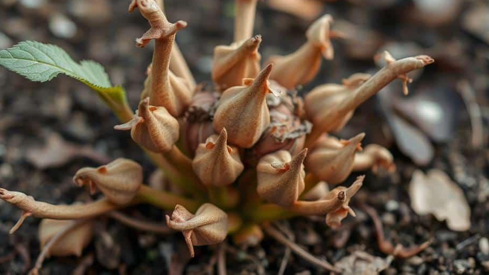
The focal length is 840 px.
The thin root seen at (x=388, y=244) is approximately 0.5 cm in width.
The object referred to as the dried leaf seen at (x=61, y=153) is roughly 3.2 cm long.
The dried leaf seen at (x=61, y=153) is at a depth of 34.5 cm.
In this image, the depth of the thin root seen at (x=388, y=244) is roughly 30.8 cm.
